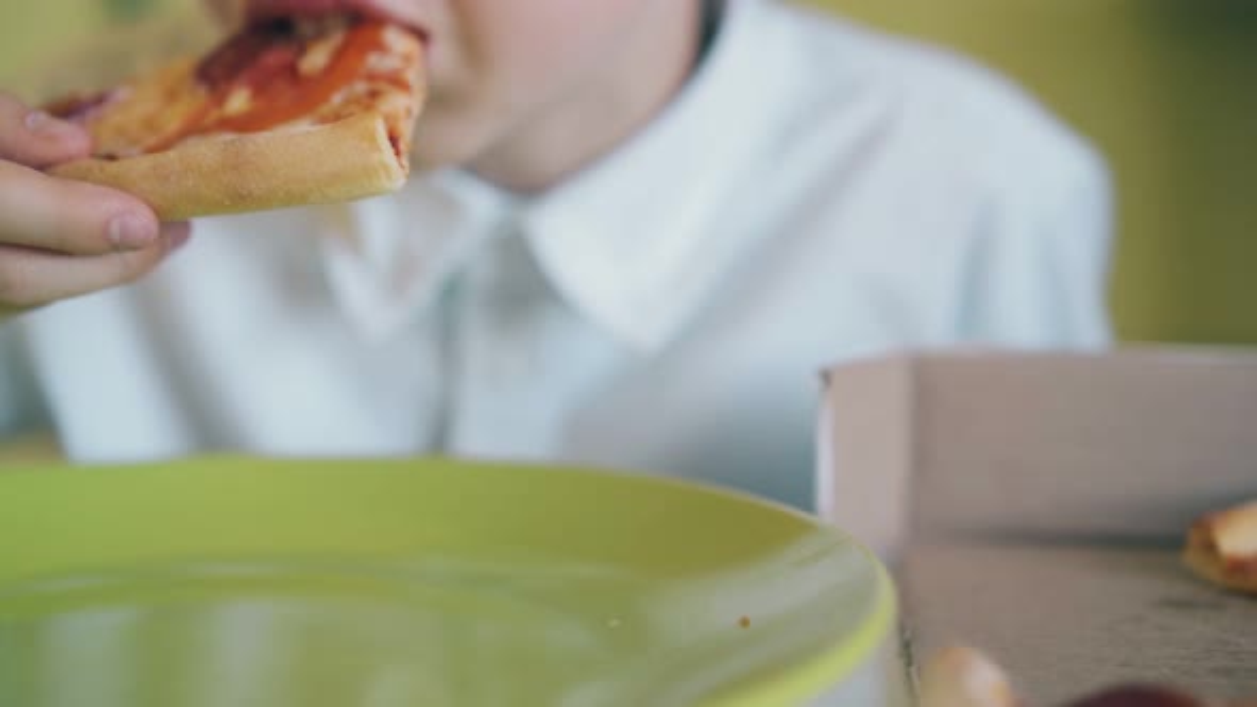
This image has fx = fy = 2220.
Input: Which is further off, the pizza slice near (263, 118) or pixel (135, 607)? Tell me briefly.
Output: My answer is the pizza slice near (263, 118).
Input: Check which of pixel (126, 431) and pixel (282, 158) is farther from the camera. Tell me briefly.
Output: The farther one is pixel (126, 431).
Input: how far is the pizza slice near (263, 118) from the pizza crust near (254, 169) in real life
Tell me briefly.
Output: Best guess: 76 millimeters.
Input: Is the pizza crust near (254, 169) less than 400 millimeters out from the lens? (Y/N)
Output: N
